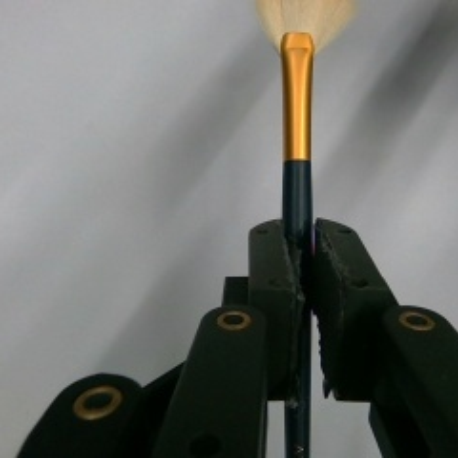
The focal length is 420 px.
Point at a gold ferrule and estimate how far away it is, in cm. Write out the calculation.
Location: (294, 42)
Opposite edges: (297, 33), (297, 159)
Size in the image = 159 - 33 = 126 px
Physical size ≈ 2.9 cm
Distance from the camera = focal length · physical size / size in the image = 420 · 2.9 / 126 = 9.7 cm
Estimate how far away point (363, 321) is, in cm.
7.4
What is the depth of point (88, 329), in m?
0.158
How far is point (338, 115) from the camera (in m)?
0.194
